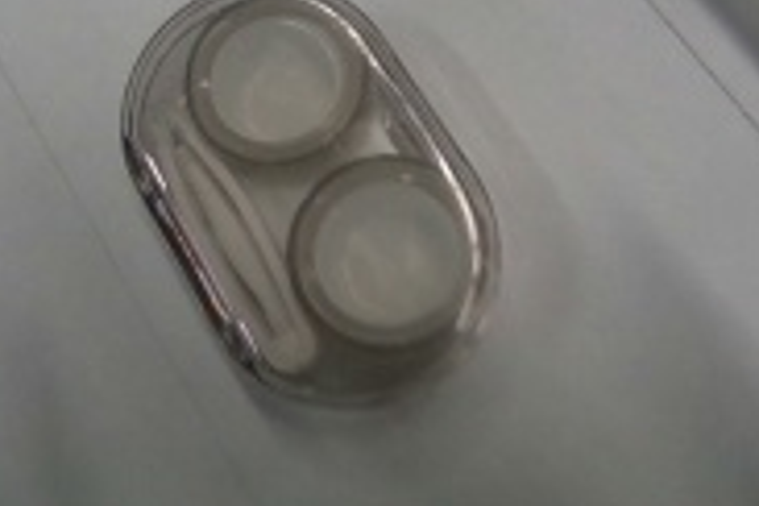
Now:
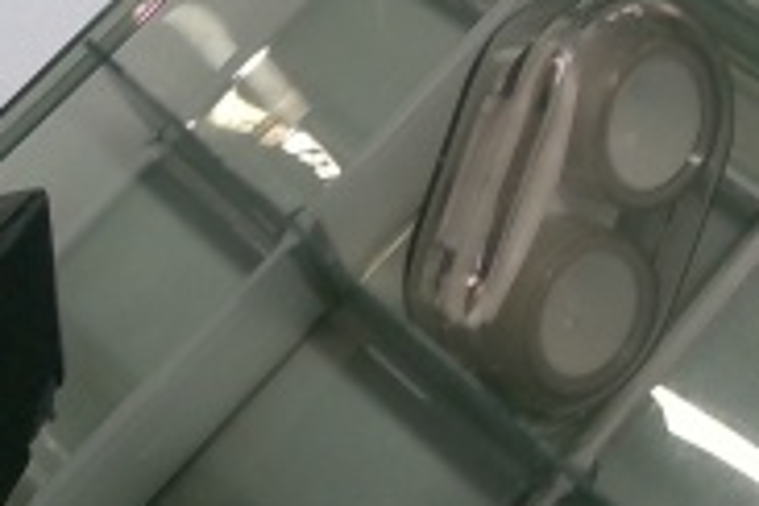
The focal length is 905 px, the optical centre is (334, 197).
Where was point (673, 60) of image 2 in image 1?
moved
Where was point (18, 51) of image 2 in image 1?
out of view
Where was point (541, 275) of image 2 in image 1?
moved
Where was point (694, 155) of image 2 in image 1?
moved
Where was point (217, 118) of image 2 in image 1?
out of view
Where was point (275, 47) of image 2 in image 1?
out of view
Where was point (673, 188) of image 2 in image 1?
moved
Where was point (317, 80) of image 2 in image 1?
out of view
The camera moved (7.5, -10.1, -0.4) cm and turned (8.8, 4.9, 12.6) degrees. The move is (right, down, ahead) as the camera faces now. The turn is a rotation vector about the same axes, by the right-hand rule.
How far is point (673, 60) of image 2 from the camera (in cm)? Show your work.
Match in image 1: it moved, so can't triangulate
Depth by eye ≈ 13.1 cm
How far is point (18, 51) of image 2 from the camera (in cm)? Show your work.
Match in image 1: out of view, so can't triangulate
Depth by eye ≈ 19.3 cm
